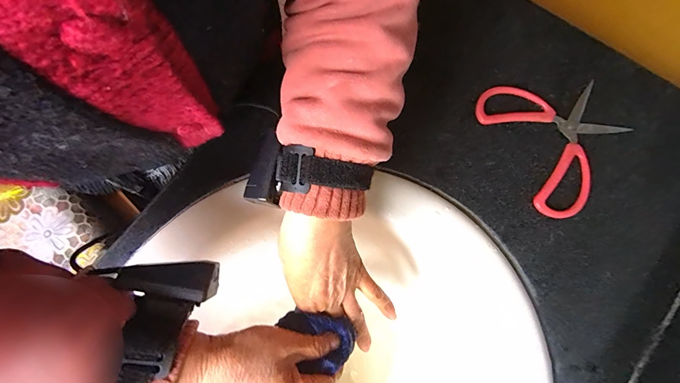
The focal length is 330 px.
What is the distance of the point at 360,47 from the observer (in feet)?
0.726

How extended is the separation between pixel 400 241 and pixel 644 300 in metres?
0.247

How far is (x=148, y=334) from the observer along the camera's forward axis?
0.730 feet

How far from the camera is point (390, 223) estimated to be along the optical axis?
34.5 cm

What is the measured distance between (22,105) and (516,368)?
0.395 metres

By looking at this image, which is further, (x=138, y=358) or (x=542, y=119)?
(x=542, y=119)

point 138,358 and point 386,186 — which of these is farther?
point 386,186

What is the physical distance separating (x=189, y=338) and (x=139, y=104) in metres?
0.168

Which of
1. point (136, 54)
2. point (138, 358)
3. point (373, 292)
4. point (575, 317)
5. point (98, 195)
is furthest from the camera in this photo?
point (98, 195)

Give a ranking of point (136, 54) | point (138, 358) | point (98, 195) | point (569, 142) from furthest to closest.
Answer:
1. point (98, 195)
2. point (569, 142)
3. point (138, 358)
4. point (136, 54)

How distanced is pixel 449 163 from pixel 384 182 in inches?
3.15

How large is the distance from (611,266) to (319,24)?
1.206 ft

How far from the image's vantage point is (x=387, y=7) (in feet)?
0.713

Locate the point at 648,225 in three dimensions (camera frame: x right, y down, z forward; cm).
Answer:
(32.7, 3.6, 35.0)

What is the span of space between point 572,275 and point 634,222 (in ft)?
0.304

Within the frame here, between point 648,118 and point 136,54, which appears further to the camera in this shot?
point 648,118

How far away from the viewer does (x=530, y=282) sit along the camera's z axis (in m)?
0.333

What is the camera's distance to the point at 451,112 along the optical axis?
0.381 m

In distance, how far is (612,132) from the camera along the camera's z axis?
1.193 ft

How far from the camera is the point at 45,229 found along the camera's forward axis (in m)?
0.377

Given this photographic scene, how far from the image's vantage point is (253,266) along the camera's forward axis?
17.50 inches

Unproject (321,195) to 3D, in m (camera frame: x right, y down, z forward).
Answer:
(-0.013, 0.003, 0.237)

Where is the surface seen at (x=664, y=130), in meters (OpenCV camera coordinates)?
(0.361, -0.068, 0.368)
